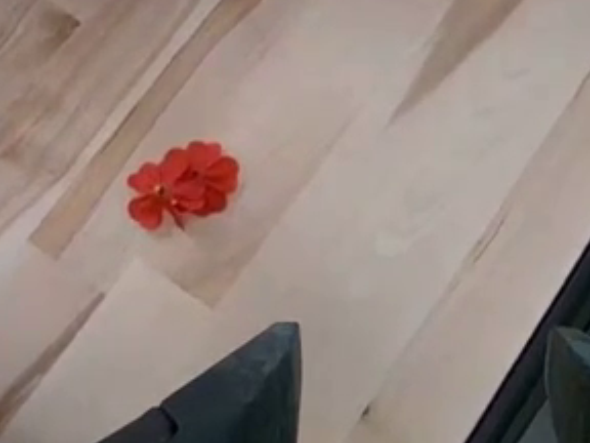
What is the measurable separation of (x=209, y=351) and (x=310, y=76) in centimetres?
14.4

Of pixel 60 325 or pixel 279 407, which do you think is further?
pixel 60 325

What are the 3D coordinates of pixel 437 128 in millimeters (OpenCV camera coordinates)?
(75, -48, 341)

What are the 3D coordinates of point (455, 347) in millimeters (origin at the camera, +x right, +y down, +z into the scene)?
(82, 64, 328)

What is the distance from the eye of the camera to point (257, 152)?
33.3 cm

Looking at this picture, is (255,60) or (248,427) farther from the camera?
(255,60)

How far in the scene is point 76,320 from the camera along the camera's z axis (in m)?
0.319

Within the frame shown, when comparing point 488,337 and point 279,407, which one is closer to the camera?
point 279,407

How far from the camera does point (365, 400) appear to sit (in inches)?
12.70

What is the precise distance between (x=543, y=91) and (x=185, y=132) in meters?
0.189

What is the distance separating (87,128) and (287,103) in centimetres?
9.6

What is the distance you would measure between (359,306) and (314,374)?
40mm

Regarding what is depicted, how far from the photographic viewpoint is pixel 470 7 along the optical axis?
0.349 metres

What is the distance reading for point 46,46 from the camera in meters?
0.332

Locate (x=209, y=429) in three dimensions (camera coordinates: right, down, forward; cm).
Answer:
(-0.9, 2.2, 7.0)

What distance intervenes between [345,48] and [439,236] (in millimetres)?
108

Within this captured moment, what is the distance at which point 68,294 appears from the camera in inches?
12.58

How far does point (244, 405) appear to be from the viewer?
0.077 m

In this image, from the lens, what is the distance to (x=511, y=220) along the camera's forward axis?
1.108ft

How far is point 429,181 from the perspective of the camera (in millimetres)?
337

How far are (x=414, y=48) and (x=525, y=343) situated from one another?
165 millimetres
